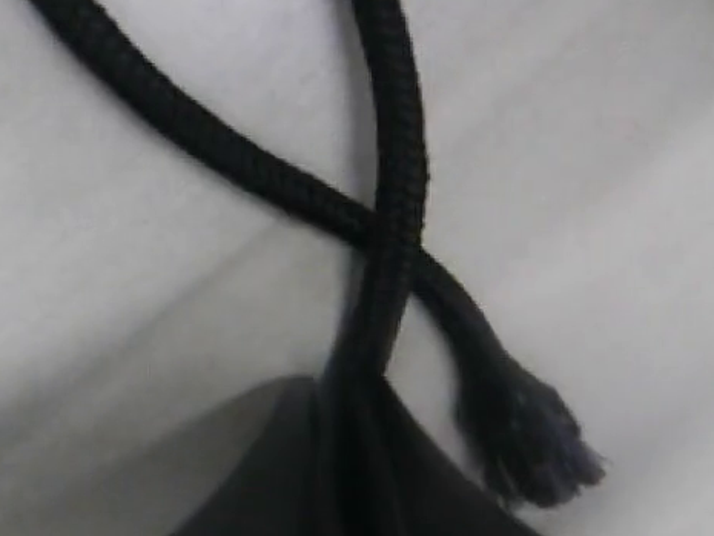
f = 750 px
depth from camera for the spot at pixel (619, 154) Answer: I'd estimate 131 millimetres.
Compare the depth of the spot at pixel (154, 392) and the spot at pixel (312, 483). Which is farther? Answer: I'd go with the spot at pixel (154, 392).
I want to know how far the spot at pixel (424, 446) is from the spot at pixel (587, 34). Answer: Close to 74 millimetres.
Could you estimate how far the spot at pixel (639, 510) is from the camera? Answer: 149 millimetres from the camera.
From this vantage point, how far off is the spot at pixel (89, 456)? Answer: It's roughly 117 millimetres from the lens.
